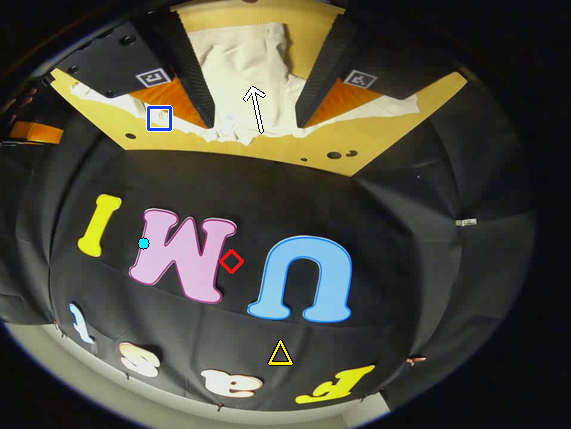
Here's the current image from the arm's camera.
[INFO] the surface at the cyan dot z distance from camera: 20 in
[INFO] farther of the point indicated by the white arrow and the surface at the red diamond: the surface at the red diamond
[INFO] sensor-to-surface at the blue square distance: 16 in
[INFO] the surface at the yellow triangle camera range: 19 in
